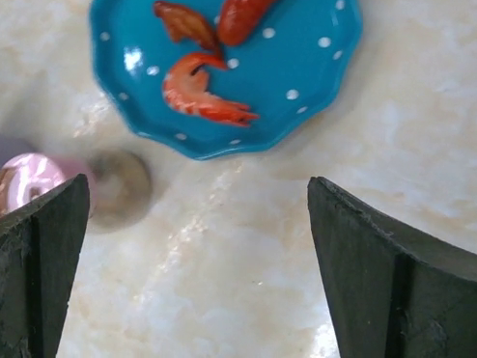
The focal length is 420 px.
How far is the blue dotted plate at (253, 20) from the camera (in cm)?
30.1
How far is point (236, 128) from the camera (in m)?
0.30
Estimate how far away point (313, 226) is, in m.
0.14
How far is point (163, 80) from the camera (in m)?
0.32
